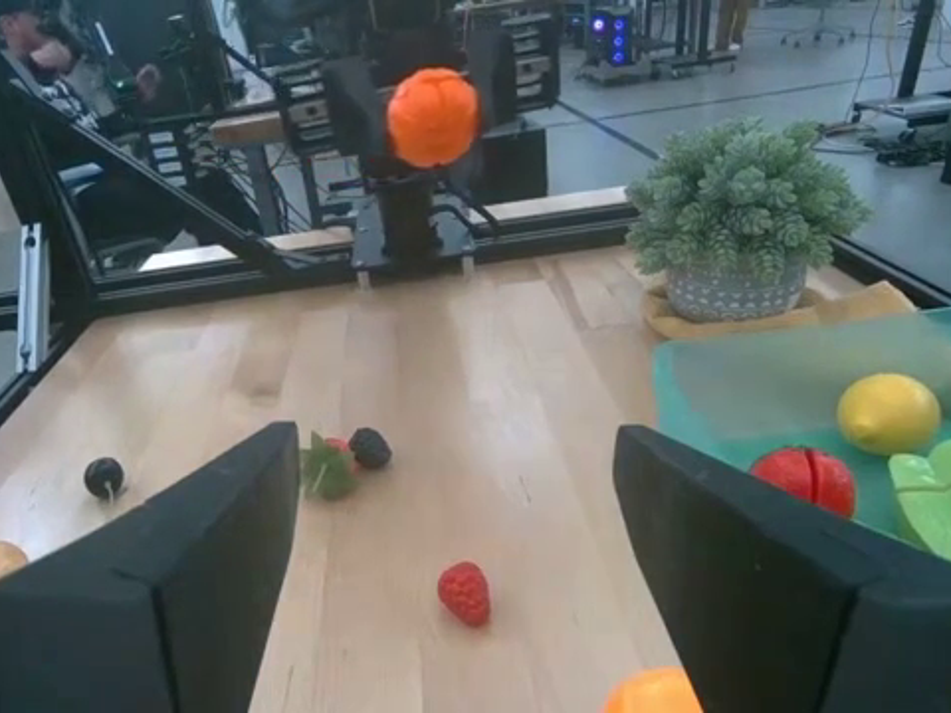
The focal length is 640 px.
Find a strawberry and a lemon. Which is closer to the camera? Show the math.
Strawberry: pixel (460, 583), depth ≈ 29.8 cm
Lemon: pixel (888, 405), depth ≈ 33.1 cm
Comparison: 29.8 < 33.1
Closer to the camera: strawberry
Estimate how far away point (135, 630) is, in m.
0.053
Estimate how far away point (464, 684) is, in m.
0.272
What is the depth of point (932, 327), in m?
0.357
